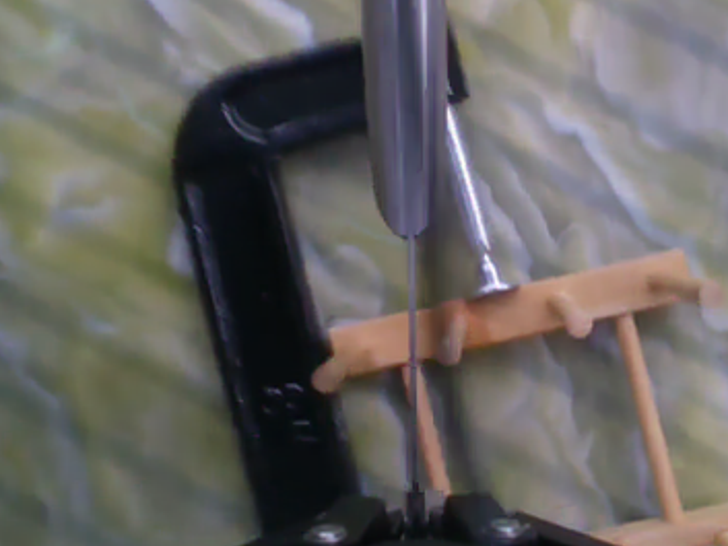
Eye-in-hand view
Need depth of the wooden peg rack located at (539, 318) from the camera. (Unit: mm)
387 mm.
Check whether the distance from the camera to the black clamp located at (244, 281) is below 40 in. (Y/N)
Y.
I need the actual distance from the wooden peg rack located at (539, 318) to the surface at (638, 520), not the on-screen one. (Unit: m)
0.100 m.
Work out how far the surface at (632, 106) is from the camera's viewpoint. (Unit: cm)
39.6 cm.
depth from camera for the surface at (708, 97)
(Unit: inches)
15.5 in.
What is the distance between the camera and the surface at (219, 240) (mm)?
399 mm.
